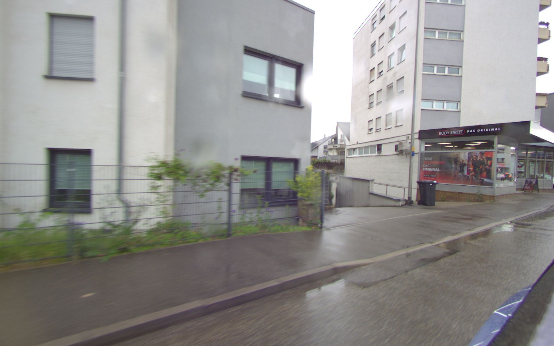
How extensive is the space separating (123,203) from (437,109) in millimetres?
24197

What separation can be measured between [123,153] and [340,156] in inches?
1904

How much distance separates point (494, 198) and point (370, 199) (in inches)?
232

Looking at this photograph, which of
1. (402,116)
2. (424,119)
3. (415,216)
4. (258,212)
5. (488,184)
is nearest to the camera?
(258,212)

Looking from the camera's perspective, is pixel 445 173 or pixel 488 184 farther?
pixel 445 173

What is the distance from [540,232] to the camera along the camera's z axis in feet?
23.8

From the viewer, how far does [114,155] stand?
6411 millimetres

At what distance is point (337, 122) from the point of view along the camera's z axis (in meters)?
54.5

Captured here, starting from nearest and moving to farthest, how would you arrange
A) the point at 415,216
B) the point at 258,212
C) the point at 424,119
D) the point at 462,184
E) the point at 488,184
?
the point at 258,212, the point at 415,216, the point at 488,184, the point at 462,184, the point at 424,119

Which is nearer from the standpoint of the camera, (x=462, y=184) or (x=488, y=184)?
(x=488, y=184)

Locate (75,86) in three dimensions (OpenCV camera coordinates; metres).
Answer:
(-4.35, -1.77, 6.30)

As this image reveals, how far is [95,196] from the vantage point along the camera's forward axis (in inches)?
252

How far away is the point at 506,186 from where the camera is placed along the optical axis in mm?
15068

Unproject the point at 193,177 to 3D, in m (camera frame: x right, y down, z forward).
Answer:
(-1.33, 0.12, 4.75)

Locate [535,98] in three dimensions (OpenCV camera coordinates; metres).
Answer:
(21.72, -5.70, 23.69)

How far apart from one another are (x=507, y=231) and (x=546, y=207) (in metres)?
7.75

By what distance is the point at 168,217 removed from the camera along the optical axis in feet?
22.5

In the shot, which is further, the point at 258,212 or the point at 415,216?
the point at 415,216

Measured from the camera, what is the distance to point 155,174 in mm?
4543

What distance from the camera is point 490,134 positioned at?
49.3ft

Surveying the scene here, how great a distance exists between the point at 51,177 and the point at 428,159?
1791cm

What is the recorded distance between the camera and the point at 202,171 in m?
4.77

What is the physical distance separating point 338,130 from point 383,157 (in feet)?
108
